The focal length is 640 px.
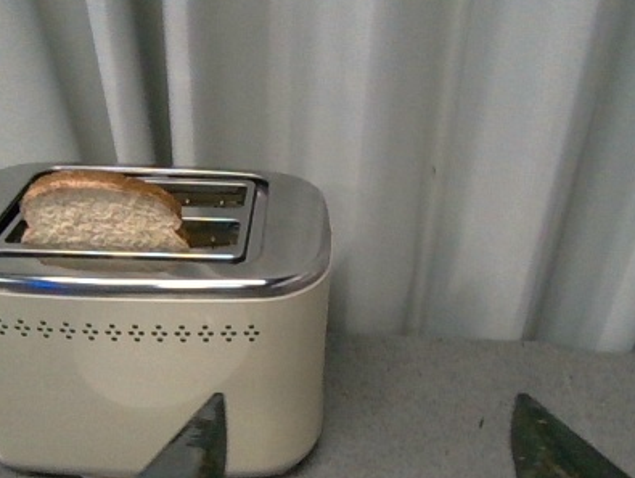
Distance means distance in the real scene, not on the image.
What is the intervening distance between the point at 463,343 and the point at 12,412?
1.294ft

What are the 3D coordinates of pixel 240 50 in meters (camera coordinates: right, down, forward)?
(-0.063, -0.153, 0.529)

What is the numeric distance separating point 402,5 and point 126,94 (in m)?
0.225

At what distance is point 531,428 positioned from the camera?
91 mm

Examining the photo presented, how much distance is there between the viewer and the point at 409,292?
63.9 centimetres

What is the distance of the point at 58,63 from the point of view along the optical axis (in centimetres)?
51.3

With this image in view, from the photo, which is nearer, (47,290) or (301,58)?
(47,290)

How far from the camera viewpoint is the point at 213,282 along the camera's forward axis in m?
0.357

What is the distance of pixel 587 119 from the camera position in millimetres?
529

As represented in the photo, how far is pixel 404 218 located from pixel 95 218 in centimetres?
30.5

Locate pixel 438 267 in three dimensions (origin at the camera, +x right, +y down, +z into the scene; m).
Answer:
(0.117, 0.029, 0.626)

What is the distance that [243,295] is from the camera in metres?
0.360

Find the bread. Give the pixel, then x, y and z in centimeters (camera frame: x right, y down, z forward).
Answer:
[100,213], at (-12.5, -1.5, 36.8)

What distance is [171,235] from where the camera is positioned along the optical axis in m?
0.378

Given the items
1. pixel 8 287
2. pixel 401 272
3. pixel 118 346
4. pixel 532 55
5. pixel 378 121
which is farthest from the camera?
pixel 401 272

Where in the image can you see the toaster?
[135,342]

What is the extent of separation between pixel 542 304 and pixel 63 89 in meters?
0.475

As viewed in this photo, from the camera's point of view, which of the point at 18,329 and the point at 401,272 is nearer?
the point at 18,329

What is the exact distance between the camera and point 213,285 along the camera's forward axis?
35.7cm
